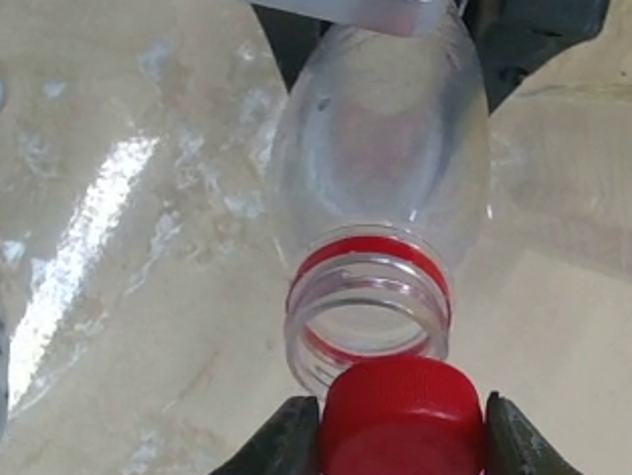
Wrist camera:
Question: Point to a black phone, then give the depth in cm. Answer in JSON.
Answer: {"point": null, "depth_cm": null}

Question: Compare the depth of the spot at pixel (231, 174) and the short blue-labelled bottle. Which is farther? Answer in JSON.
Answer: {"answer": null}

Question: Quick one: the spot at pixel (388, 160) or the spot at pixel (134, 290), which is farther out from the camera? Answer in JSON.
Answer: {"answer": "spot at pixel (134, 290)"}

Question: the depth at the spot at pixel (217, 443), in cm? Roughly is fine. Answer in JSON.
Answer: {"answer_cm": 45}

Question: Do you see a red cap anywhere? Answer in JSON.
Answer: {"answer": true}

